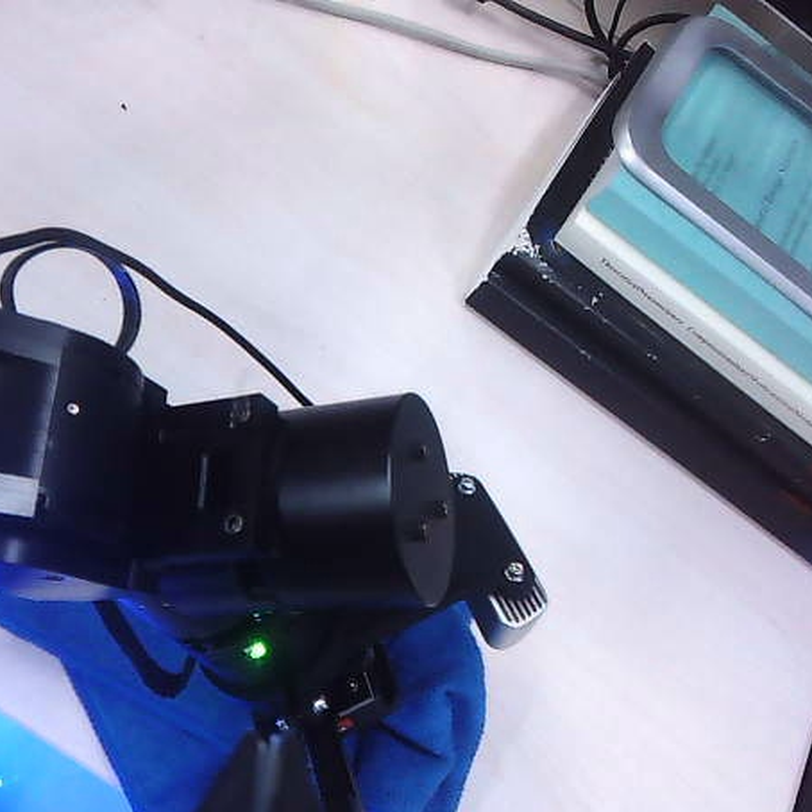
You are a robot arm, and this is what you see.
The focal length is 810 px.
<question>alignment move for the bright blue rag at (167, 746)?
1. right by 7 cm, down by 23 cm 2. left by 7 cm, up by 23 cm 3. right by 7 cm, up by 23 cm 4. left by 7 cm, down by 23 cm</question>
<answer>4. left by 7 cm, down by 23 cm</answer>
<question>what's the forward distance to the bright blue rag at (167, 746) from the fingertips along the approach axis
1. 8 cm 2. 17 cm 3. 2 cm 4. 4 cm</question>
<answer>2. 17 cm</answer>
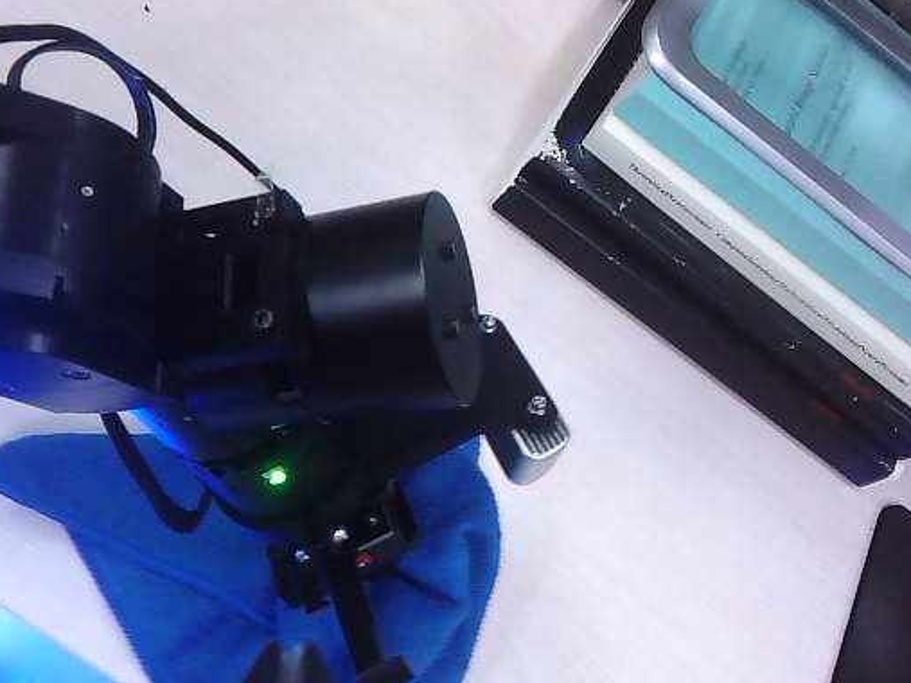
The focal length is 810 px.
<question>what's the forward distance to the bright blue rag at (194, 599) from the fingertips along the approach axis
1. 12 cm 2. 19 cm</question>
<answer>2. 19 cm</answer>
